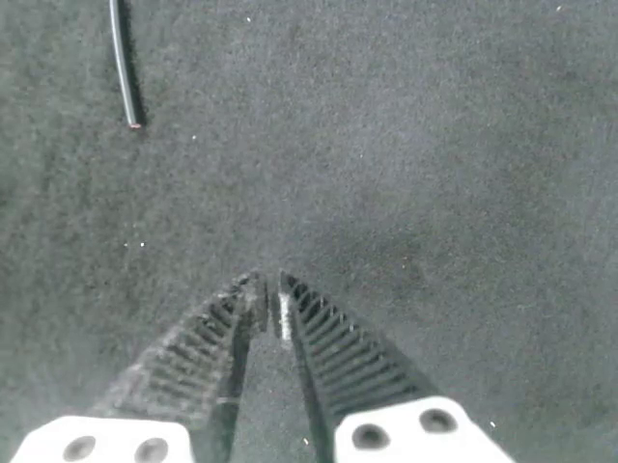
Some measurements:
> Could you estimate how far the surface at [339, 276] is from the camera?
Around 16.2 centimetres.
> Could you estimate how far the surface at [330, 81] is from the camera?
Around 15.3 centimetres.
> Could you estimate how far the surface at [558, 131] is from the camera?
Around 16.7 centimetres.
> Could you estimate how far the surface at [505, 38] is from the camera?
Around 16.0 centimetres.
